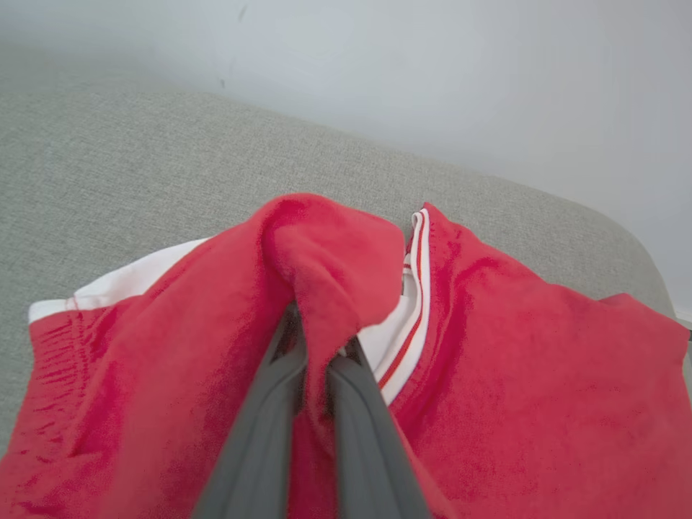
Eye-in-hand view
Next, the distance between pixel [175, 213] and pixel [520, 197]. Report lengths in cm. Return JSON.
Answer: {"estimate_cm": 27.3}
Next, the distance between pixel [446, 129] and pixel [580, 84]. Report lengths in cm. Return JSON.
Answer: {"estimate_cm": 13.5}
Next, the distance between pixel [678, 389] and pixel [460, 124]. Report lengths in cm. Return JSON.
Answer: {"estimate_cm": 32.0}
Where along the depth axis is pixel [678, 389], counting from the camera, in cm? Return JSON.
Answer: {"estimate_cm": 21.7}
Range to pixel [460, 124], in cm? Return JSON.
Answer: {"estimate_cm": 42.5}
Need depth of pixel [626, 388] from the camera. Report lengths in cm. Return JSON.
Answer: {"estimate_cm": 20.3}
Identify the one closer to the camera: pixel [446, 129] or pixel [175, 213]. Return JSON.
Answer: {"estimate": "pixel [175, 213]"}
